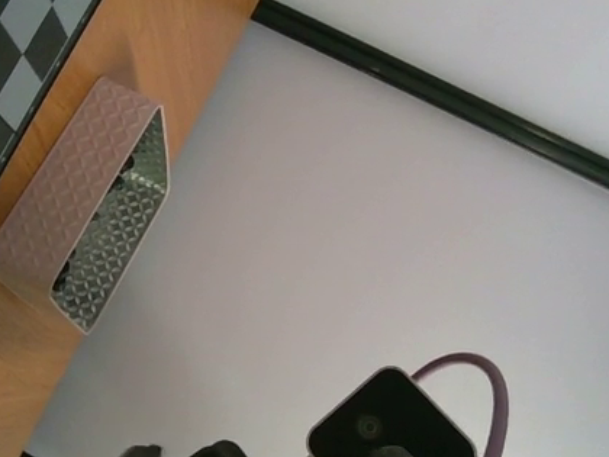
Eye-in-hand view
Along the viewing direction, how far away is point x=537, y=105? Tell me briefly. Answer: The camera sees point x=537, y=105 at a depth of 33.7 inches.
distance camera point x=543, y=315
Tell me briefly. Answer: Point x=543, y=315 lies at roughly 33.5 inches from the camera.
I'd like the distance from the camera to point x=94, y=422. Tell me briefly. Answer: The distance from the camera to point x=94, y=422 is 28.5 inches.
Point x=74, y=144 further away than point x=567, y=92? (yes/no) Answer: no
